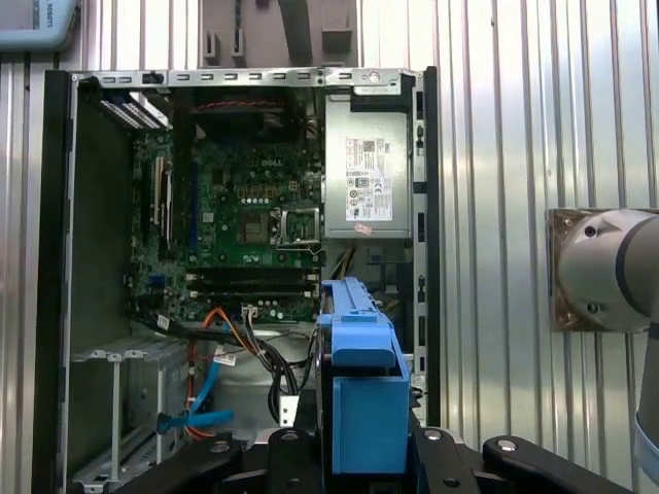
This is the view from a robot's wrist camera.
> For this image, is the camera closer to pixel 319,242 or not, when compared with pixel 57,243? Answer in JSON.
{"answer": false}
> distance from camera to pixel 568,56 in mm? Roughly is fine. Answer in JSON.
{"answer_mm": 545}
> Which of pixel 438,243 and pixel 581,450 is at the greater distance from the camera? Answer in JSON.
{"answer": "pixel 581,450"}
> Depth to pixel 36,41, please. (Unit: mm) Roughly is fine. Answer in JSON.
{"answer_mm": 521}
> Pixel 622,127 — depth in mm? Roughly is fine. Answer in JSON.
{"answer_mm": 539}
